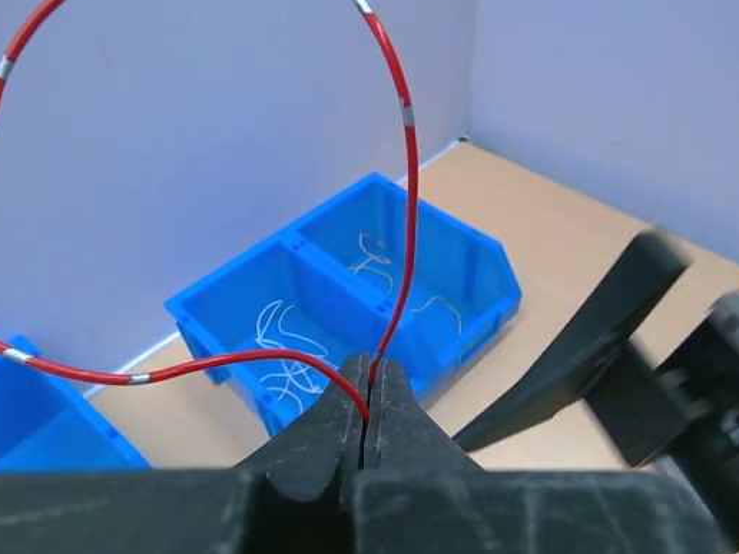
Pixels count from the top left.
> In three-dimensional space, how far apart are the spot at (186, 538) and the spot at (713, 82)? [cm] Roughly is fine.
79 centimeters
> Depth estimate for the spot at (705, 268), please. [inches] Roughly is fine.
28 inches
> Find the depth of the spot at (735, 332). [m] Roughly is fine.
0.19 meters
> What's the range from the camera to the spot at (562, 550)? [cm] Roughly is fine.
3 centimeters
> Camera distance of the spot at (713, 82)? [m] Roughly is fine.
0.65 meters
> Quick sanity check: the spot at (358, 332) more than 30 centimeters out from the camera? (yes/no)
yes
